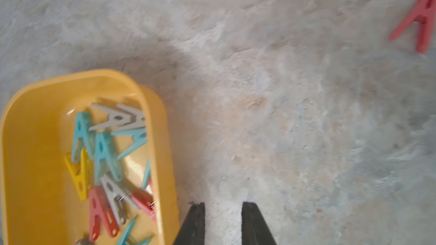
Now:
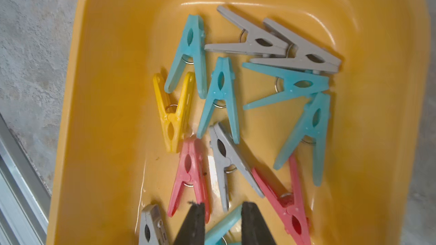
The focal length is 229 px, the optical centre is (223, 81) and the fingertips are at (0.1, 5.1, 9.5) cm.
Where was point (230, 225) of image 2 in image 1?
[127, 232]
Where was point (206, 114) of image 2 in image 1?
[97, 169]
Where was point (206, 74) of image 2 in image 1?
[93, 145]
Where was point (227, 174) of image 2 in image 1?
[120, 201]
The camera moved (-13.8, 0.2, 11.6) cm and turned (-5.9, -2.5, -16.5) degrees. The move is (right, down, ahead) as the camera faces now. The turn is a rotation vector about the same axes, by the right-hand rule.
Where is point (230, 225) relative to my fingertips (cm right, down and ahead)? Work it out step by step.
Same point in image 1: (127, 232)
Lens distortion: small
Corrected for the turn = (127, 232) rotated by (5.9, 2.5, 16.5) degrees = (110, 169)
Shift in x = 110 - 230 = -120 px
Pixels from centre = 110 - 223 = -113 px
Depth = (focal length × move right - pixels from centre × move ahead) / shift = (229 × (-13.8) - (-113) × 11.6) / (-120) = (-3160.2 - (-1310.8)) / (-120) = -1849.4 / (-120) = 15.4 cm
Right of the camera ≈ 0.5 cm
Down from the camera ≈ 9.0 cm
Offset = (right, down, depth) - fingertips = (0.5, 9.0, 15.4) - (0.1, 5.1, 9.5) = (0.4, 3.9, 5.9) cm
If I closed now, would that point be between the fingertips? no
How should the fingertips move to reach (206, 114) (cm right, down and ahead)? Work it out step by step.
Same point in image 1: (97, 169)
Lens distortion: small
Corrected for the turn = (97, 169) rotated by (5.9, 2.5, 16.5) degrees = (97, 106)
Shift in x = 97 - 206 = -109 px
Pixels from centre = 97 - 223 = -126 px
Depth = (focal length × move right - pixels from centre × move ahead) / shift = (229 × (-13.8) - (-126) × 11.6) / (-109) = (-3160.2 - (-1461.6)) / (-109) = -1698.6 / (-109) = 15.6 cm
Right of the camera ≈ -1.1 cm
Down from the camera ≈ 2.1 cm
Offset = (right, down, depth) - fingertips = (-1.1, 2.1, 15.6) - (0.1, 5.1, 9.5) = (-1.2, -3.0, 6.1) cm
If I closed now, would that point be between the fingertips? no
